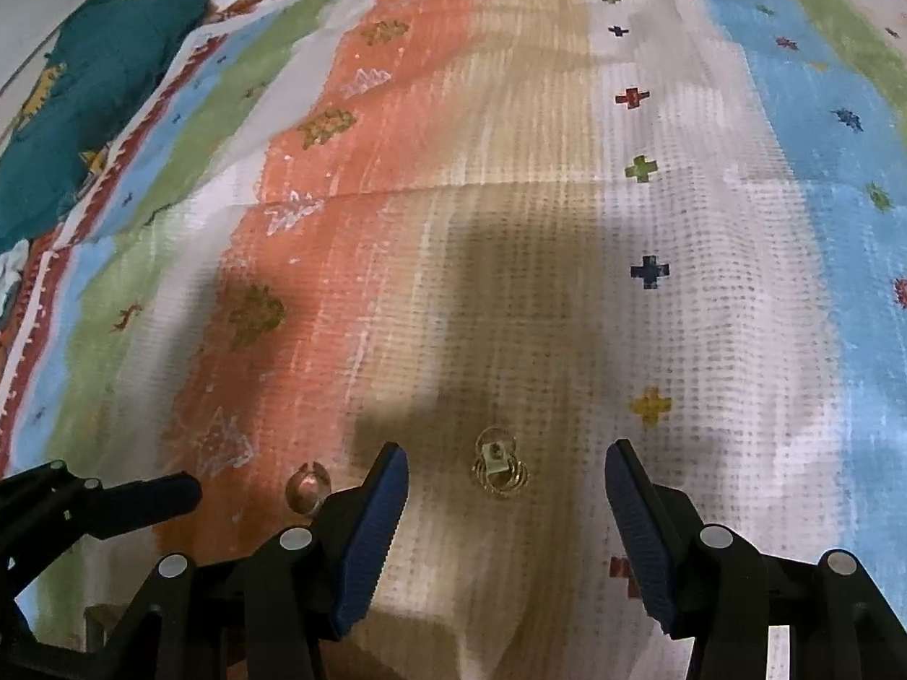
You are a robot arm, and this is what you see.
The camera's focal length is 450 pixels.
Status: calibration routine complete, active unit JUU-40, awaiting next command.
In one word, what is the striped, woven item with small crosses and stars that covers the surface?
Cloth
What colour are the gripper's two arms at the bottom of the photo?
Black
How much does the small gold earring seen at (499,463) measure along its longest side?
About 26 mm
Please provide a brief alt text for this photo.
Gripper over small jewellery on striped cloth
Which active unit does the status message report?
JUU-40
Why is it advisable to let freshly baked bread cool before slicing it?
Cooling allows the crumb to set, so the bread slices cleanly without becoming gummy.
